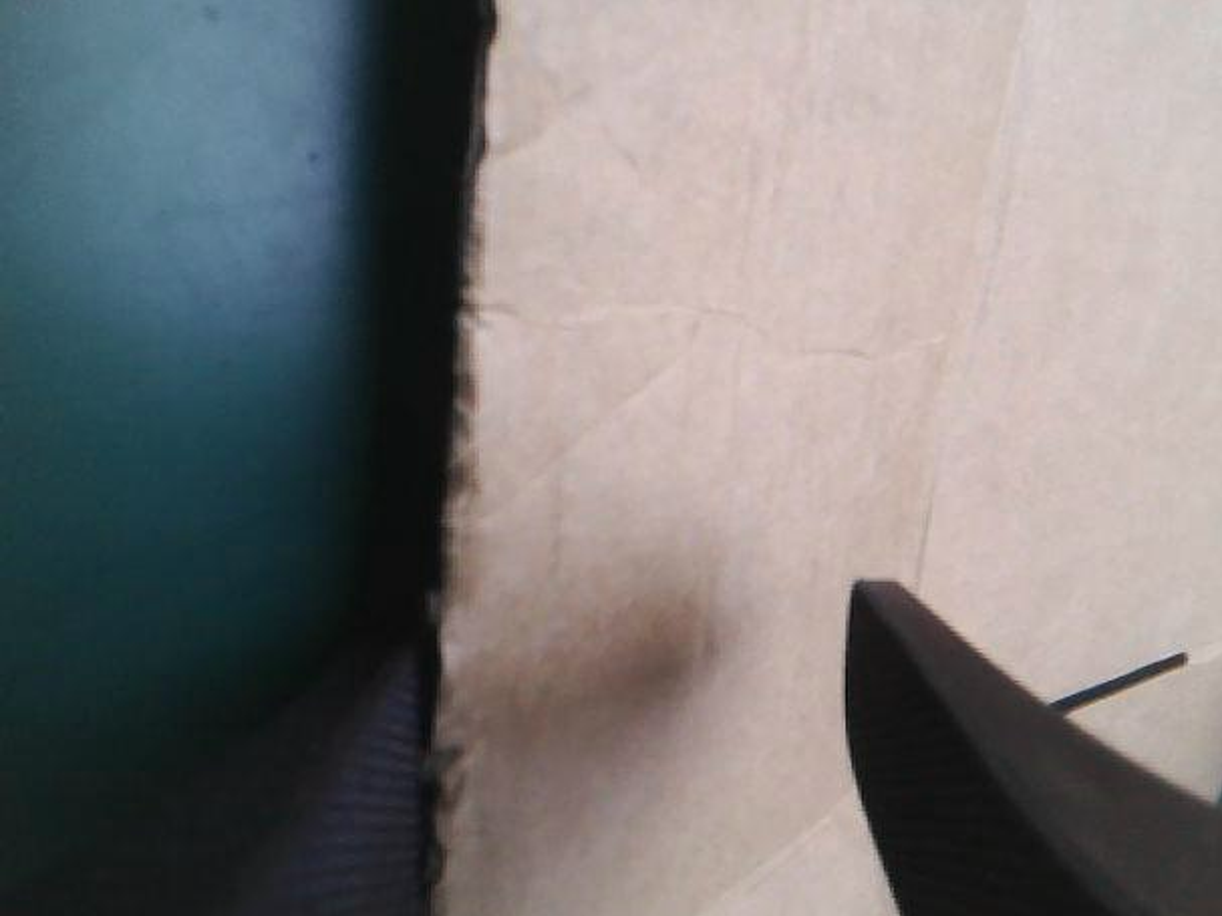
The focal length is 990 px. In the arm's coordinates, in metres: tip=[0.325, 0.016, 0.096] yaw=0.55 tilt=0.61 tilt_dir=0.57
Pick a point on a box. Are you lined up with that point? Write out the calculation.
Box: pixel (705, 268)
Spot straight below the gripper: (611, 630)
Offset right in the image ≈ 0.017 m
Offset up in the image ≈ 0.045 m
Image right, in the arm's axes = (cos(yaw), sin(yaw)) = (cos(0.55), sin(0.55)) = (0.853, 0.523)
Image up, in the arm's axes = (-sin(yaw), cos(yaw)) = (-0.523, 0.853)
Move = offset right * image right + offset up * image up = 0.017 * (0.853, 0.523) + 0.045 * (-0.523, 0.853) = (-0.009, 0.047) m
New position = tip + move = (0.325, 0.016) + (-0.009, 0.047) = (0.316, 0.063) m
Length of the move = sqrt((-0.009)^2 + 0.047^2) = 0.048 m
Lined up (within 0.02 m)? 0.048 >= 0.02, so no
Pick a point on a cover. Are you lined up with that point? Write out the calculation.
Cover: pixel (705, 429)
Spot straight below the gripper: (611, 630)
Offset right in the image ≈ 0.018 m
Offset up in the image ≈ 0.023 m
Image right, in the arm's axes = (cos(yaw), sin(yaw)) = (cos(0.55), sin(0.55)) = (0.853, 0.523)
Image up, in the arm's axes = (-sin(yaw), cos(yaw)) = (-0.523, 0.853)
Move = offset right * image right + offset up * image up = 0.018 * (0.853, 0.523) + 0.023 * (-0.523, 0.853) = (0.003, 0.029) m
New position = tip + move = (0.325, 0.016) + (0.003, 0.029) = (0.328, 0.045) m
Length of the move = sqrt(0.003^2 + 0.029^2) = 0.029 m
Lined up (within 0.02 m)? 0.029 >= 0.02, so no
